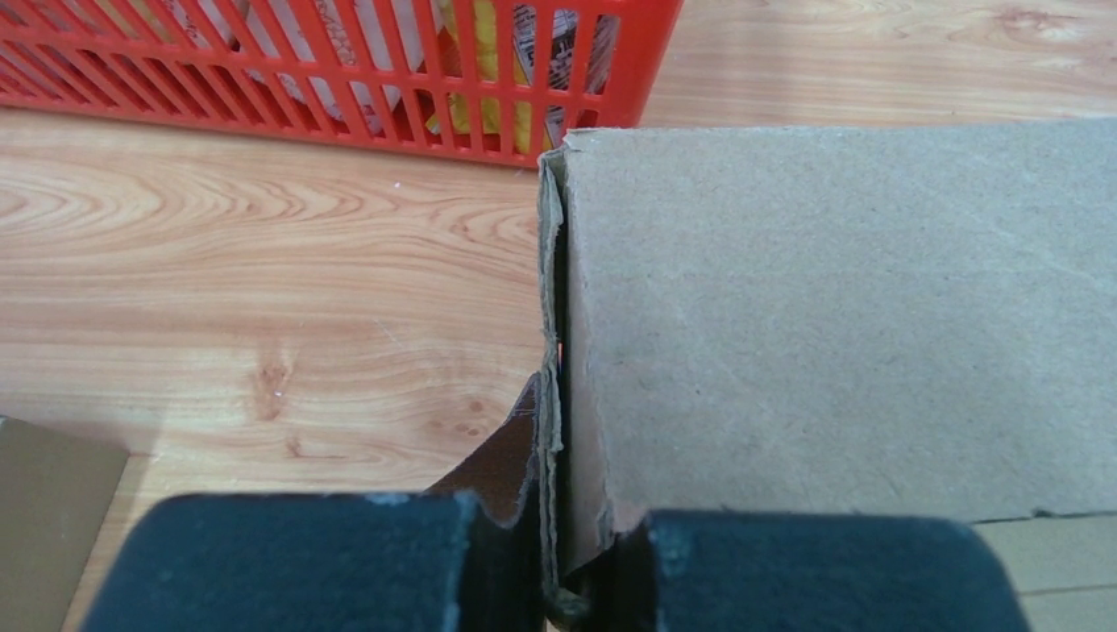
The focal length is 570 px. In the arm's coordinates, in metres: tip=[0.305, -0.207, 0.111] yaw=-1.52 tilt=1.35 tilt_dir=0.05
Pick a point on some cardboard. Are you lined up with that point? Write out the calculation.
Cardboard: pixel (59, 470)
Going straight down, the gripper lands at: (563, 387)
Error right in the picture ~ -0.180 m
Error up in the picture ~ -0.010 m
Picture right, in the arm's axes = (cos(yaw), sin(yaw)) = (cos(-1.52), sin(-1.52)) = (0.051, -0.999)
Picture up, in the arm's axes = (-sin(yaw), cos(yaw)) = (0.999, 0.051)
Move = error right * picture right + error up * picture up = -0.180 * (0.051, -0.999) + (-0.010) * (0.999, 0.051) = (-0.019, 0.179) m
New position = tip + move = (0.305, -0.207) + (-0.019, 0.179) = (0.286, -0.028) m
Distance to move = sqrt((-0.019)**2 + 0.179**2) = 0.180 m
Lined up (within 0.02 m)? 0.180 >= 0.02, so no
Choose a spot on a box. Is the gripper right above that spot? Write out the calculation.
Box: pixel (831, 289)
Going straight down, the gripper lands at: (563, 387)
Error right in the picture ~ 0.034 m
Error up in the picture ~ -0.012 m, ignoring height (the point only appears above the landing spot because of the viewpoint)
Picture right, in the arm's axes = (cos(yaw), sin(yaw)) = (cos(-1.52), sin(-1.52)) = (0.051, -0.999)
Picture up, in the arm's axes = (-sin(yaw), cos(yaw)) = (0.999, 0.051)
Move = error right * picture right + error up * picture up = 0.034 * (0.051, -0.999) + (-0.012) * (0.999, 0.051) = (-0.010, -0.035) m
New position = tip + move = (0.305, -0.207) + (-0.010, -0.035) = (0.295, -0.242) m
Distance to move = sqrt((-0.010)**2 + (-0.035)**2) = 0.036 m
Lined up (within 0.02 m)? 0.036 >= 0.02, so no
